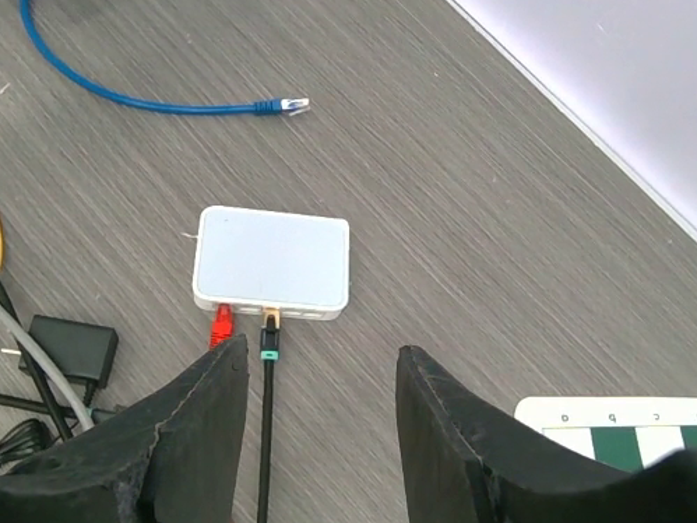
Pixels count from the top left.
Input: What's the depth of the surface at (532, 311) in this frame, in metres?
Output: 0.464 metres from the camera.
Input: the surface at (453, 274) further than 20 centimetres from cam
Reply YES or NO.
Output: YES
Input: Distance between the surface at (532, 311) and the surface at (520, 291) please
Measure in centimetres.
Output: 1.8 centimetres
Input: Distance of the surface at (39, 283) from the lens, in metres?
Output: That's 0.392 metres.
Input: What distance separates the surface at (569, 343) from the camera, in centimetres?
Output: Depth: 46.0 centimetres.
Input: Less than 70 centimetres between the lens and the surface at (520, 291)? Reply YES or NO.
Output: YES
